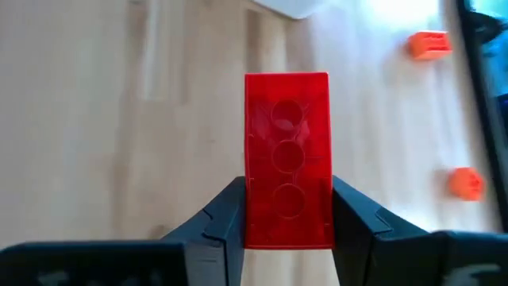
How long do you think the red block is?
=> 2.5 in
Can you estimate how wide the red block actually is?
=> 1.2 in
